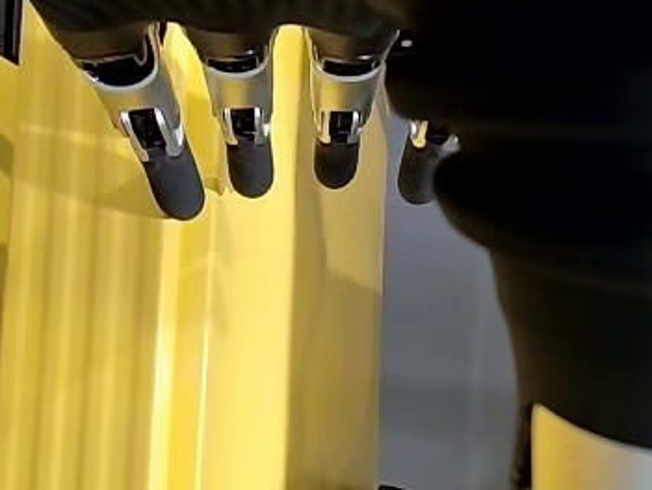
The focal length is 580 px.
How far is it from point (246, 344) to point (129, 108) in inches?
3.45

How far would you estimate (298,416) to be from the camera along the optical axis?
9.20 inches

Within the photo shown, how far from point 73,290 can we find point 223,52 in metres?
0.063

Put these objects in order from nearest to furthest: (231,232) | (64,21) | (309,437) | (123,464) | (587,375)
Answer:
(587,375) → (64,21) → (123,464) → (231,232) → (309,437)

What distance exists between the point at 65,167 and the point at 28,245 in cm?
2.1

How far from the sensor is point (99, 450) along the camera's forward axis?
0.416 ft

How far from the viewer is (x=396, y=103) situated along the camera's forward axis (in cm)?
6.8

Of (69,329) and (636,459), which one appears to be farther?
(69,329)

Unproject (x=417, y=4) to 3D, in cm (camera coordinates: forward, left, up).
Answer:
(5.9, -0.8, 2.2)

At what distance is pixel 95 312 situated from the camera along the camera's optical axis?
0.132 meters

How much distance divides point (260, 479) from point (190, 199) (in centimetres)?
10.5

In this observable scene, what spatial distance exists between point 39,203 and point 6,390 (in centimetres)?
4.5

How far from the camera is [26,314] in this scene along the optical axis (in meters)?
0.132

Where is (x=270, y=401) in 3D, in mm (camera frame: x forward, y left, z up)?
(201, 20, -56)

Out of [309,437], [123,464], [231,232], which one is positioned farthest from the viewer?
[309,437]

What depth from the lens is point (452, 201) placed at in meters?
0.066

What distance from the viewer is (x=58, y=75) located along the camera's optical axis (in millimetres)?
139

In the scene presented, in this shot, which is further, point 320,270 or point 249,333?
point 320,270

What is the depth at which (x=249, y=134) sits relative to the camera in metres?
0.150

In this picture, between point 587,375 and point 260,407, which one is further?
point 260,407

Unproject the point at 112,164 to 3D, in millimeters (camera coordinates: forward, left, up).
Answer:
(138, 51, 19)

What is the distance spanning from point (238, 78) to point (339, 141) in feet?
0.118

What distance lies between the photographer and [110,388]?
0.423 ft
